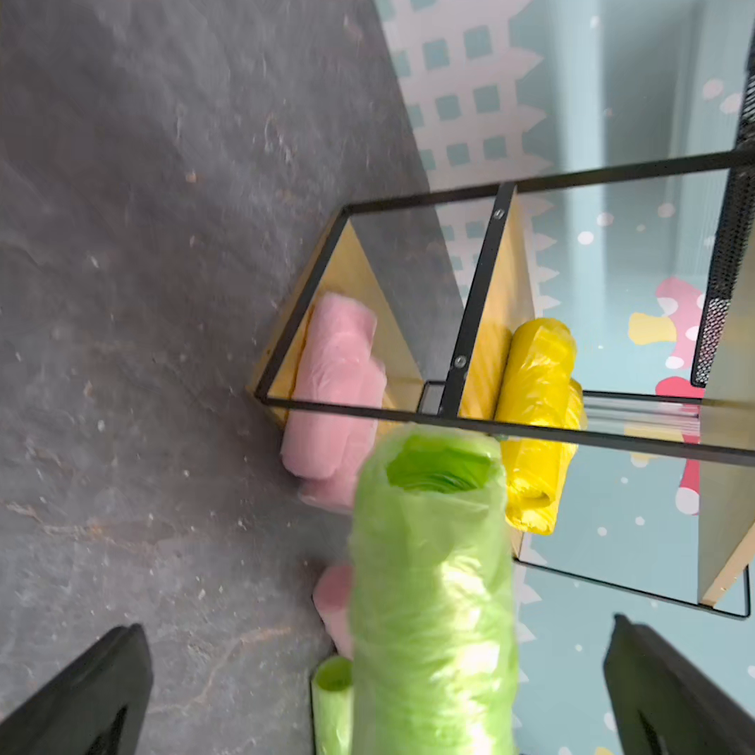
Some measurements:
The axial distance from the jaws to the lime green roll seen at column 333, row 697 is 22.5 centimeters.
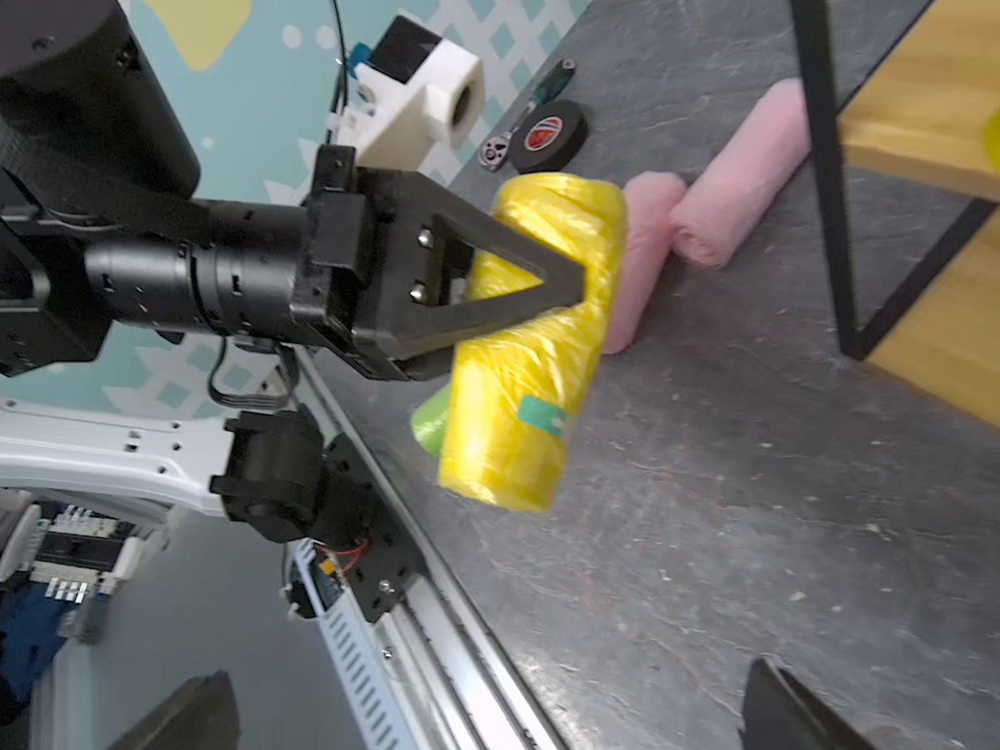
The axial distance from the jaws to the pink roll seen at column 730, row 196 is 35.7 centimeters.
